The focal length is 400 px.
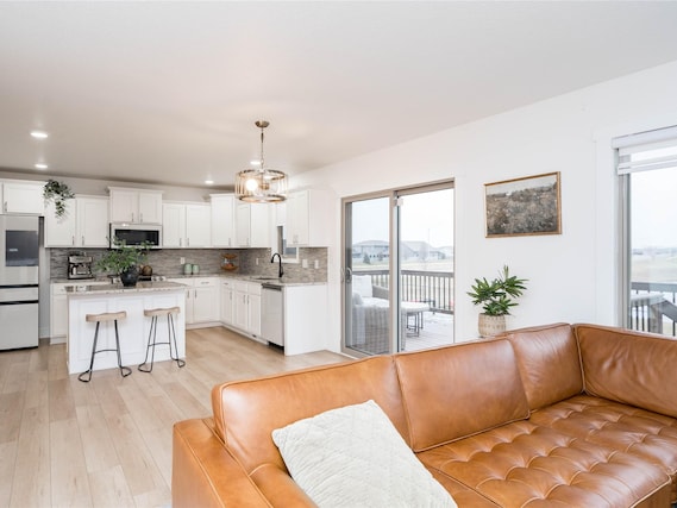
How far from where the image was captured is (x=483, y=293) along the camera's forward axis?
319 cm

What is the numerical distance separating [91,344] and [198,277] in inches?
100

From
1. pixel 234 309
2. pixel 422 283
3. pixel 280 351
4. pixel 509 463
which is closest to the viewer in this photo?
pixel 509 463

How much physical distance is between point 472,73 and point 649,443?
7.48ft

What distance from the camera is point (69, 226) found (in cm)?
586

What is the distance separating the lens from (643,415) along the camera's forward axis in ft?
7.12

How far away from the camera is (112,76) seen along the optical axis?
262cm

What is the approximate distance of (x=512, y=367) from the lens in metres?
2.16

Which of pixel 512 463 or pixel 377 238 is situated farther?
pixel 377 238

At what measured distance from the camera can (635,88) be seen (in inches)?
106

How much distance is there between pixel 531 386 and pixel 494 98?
83.5 inches

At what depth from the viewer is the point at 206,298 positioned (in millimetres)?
6826

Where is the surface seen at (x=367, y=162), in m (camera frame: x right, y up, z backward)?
(0.34, 1.11, -4.82)

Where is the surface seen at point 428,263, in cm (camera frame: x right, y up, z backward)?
(94, -10, -420)

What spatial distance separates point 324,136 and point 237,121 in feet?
2.97

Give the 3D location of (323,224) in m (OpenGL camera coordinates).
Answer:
(-0.21, 0.40, -5.27)

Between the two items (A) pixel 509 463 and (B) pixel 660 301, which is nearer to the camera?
(A) pixel 509 463

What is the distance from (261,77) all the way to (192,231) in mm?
4817

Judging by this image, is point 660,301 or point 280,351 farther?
point 280,351

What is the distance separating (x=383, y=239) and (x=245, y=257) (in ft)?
12.4

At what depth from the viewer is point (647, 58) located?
2523 mm

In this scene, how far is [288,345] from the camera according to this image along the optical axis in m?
5.08

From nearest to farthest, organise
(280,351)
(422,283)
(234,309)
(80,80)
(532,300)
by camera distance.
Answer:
(80,80) < (532,300) < (422,283) < (280,351) < (234,309)
